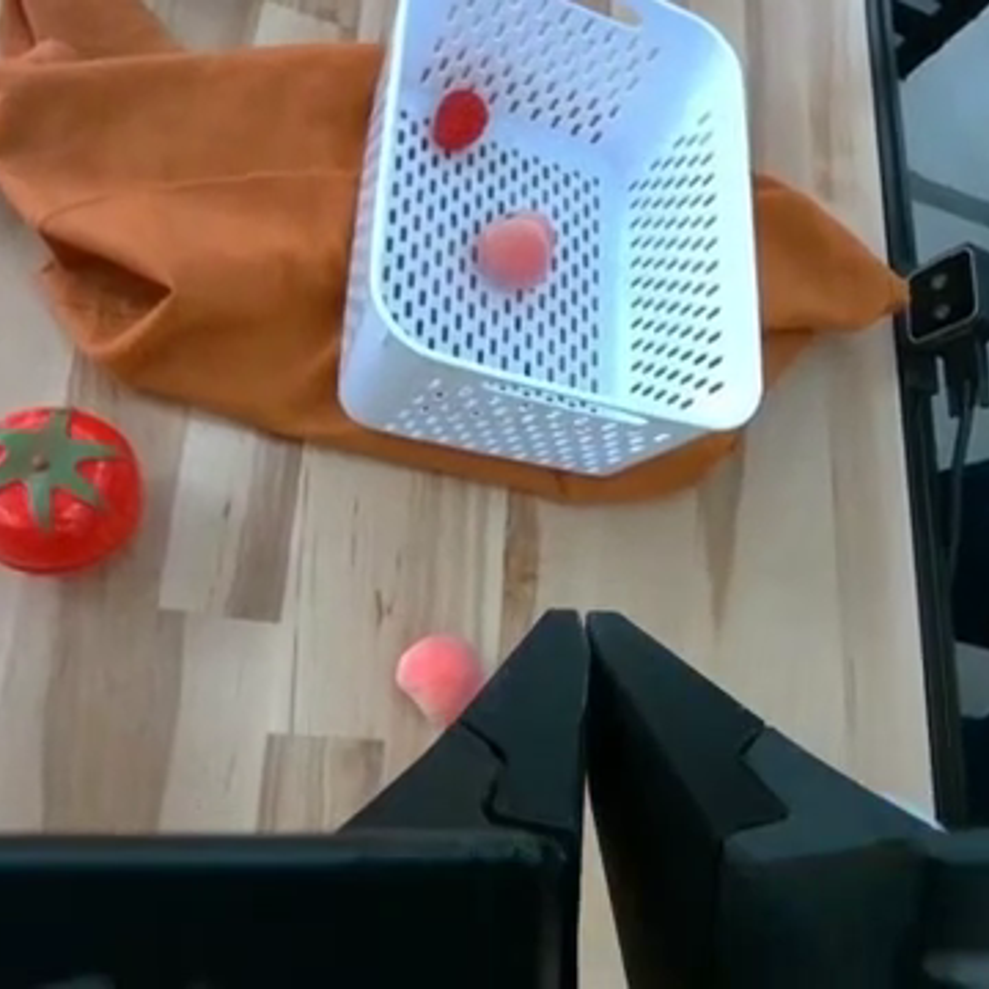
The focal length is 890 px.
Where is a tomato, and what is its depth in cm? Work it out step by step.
Pixel: (50, 468)
Opposite edges: (52, 407), (52, 572)
Size in pixels = 572 - 407 = 165 px
Real size ≈ 5.2 cm
Depth = focal length · real size / size in pixels = 890 · 5.2 / 165 = 28.0 cm
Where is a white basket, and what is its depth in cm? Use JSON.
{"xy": [660, 342], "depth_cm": 38.8}
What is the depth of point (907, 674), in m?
0.447
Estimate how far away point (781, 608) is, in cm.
42.6
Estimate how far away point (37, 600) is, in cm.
30.6
